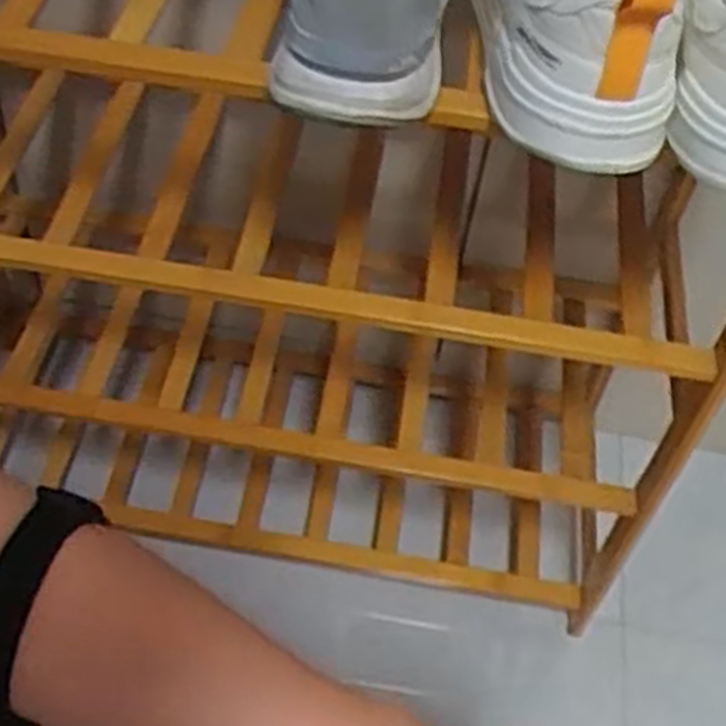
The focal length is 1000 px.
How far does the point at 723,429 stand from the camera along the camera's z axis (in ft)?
3.726

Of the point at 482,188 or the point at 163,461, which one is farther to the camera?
the point at 163,461

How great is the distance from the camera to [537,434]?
3.899 ft

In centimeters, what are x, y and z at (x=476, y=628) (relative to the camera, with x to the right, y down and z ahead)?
(11.9, 27.8, 110.0)

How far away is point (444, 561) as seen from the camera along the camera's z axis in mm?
1049

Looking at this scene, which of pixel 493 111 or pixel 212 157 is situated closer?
pixel 493 111

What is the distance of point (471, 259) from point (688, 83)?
499 mm

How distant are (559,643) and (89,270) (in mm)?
638

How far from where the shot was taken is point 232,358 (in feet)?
3.878

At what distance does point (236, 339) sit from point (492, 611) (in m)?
0.411

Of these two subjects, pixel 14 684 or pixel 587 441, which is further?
pixel 587 441

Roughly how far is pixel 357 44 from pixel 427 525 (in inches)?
26.55

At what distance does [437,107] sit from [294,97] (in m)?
0.083

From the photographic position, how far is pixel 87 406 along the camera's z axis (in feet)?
2.861

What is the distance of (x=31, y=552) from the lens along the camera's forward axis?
0.394 meters

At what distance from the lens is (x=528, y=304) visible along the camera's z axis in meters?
0.795

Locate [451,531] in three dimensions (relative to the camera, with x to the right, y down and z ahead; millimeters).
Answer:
(90, 171, 1058)

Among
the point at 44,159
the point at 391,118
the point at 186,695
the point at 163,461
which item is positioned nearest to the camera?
the point at 186,695

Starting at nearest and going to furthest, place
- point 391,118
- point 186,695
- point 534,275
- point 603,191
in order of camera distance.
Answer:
1. point 186,695
2. point 391,118
3. point 534,275
4. point 603,191

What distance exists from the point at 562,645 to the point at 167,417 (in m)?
0.486

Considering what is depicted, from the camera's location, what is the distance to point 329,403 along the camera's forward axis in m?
0.897

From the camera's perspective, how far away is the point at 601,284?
978mm

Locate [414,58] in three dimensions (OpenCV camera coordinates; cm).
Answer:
(2.7, -15.9, 50.9)
